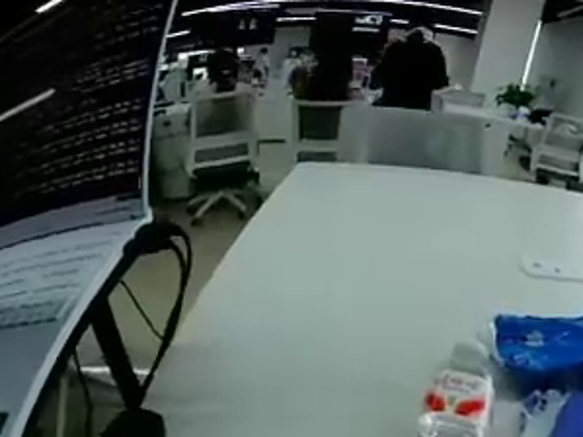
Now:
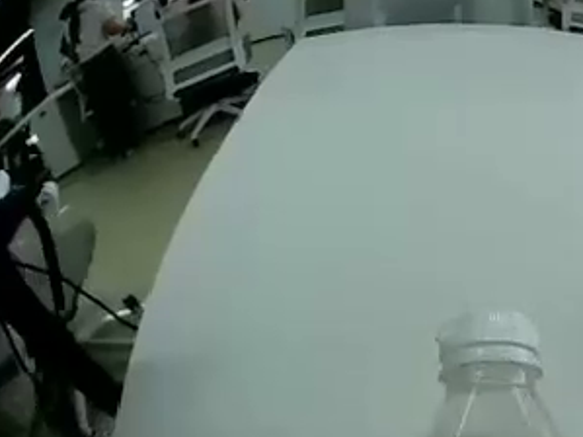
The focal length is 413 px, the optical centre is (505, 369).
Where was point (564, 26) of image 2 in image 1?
[531, 167]
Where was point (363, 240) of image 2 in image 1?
[320, 308]
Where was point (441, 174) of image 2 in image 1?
[373, 279]
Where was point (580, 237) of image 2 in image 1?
[444, 320]
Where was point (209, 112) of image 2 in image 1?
[215, 197]
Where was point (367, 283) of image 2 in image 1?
[317, 329]
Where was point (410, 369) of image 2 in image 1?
[329, 368]
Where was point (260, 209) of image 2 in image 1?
[263, 281]
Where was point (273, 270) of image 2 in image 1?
[267, 314]
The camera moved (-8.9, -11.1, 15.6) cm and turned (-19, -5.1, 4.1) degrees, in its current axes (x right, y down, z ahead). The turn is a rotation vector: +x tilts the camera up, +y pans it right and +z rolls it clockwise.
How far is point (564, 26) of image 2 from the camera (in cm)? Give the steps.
In image 1: (531, 167)
Lens distortion: too large to triangulate
Depth ≈ 230.6 cm
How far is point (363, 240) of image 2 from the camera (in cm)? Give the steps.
In image 1: (320, 308)
Lens distortion: too large to triangulate
Depth ≈ 24.5 cm
